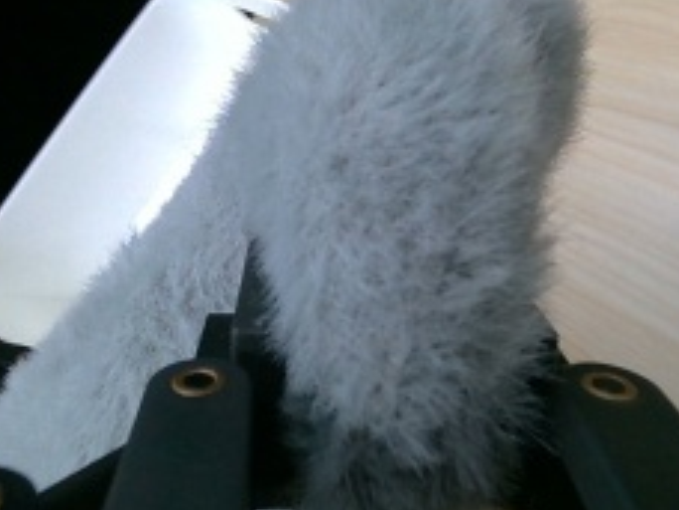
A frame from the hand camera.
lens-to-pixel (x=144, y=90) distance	45.8 cm
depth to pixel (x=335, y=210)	7.9 cm
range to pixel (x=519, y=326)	7.6 cm
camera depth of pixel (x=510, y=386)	7.5 cm
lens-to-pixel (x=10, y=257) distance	44.8 cm
